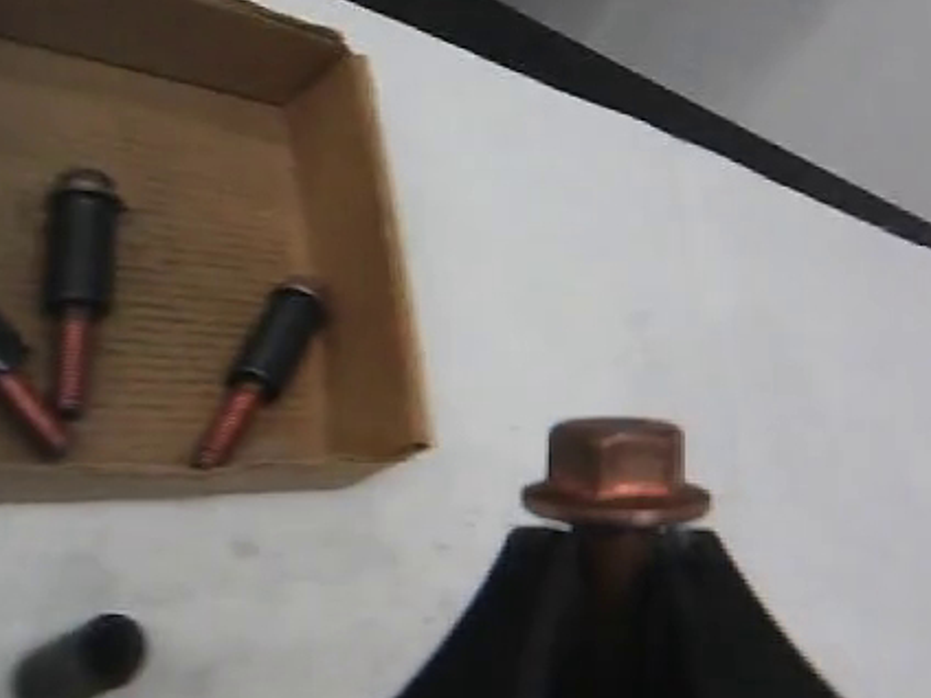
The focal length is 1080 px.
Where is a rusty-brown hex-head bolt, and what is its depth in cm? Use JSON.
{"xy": [613, 466], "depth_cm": 10.6}
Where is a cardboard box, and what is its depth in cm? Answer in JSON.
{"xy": [49, 55], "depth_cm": 34.1}
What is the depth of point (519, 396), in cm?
42.9
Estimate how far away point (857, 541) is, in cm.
56.5
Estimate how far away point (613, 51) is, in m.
1.277
